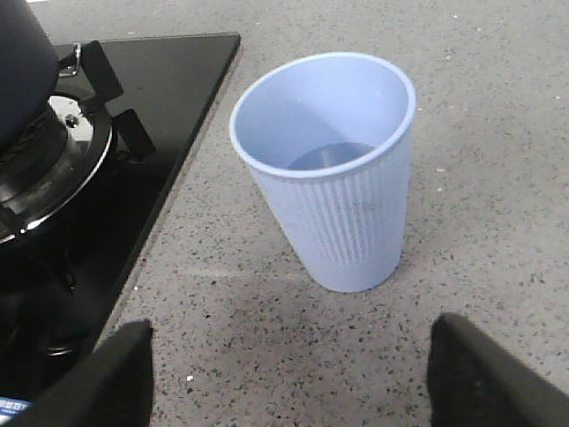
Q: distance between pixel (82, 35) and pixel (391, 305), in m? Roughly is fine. The distance is about 0.44 m.
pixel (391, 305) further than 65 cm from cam No
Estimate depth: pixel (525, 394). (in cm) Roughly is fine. Approximately 8 cm.
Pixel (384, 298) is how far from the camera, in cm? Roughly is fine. Roughly 30 cm.
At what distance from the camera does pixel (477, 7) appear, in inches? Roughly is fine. Estimated at 18 in.
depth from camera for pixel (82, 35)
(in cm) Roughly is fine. The depth is 57 cm.
